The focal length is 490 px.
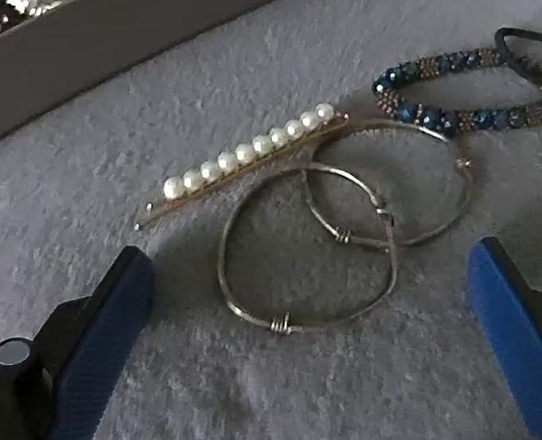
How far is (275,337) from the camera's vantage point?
11.5 cm

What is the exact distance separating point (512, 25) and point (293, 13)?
9.5cm

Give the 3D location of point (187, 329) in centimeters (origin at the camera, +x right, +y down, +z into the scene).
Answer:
(-2.0, 2.7, 11.6)

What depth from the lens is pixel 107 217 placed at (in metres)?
0.13

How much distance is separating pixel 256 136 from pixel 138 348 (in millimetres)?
71

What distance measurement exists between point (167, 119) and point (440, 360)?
104 millimetres

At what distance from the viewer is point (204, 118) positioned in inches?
5.86

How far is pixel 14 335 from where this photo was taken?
0.11 m

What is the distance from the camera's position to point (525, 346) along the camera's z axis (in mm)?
81

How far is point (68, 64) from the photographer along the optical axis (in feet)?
0.46

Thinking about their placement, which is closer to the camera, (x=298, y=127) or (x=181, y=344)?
(x=181, y=344)

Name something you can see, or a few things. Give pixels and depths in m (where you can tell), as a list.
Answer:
- black hair tie (533,68)
- pearl clip (249,156): 0.137 m
- grey box (122,44): 0.148 m
- blue bead bracelet (464,92)

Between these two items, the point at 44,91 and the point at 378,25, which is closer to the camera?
the point at 44,91

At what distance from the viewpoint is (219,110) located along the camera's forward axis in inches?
5.93

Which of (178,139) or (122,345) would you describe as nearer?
(122,345)

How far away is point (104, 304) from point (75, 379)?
0.76 inches

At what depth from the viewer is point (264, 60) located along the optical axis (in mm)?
163

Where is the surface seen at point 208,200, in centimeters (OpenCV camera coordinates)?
(-1.7, -0.5, 13.4)
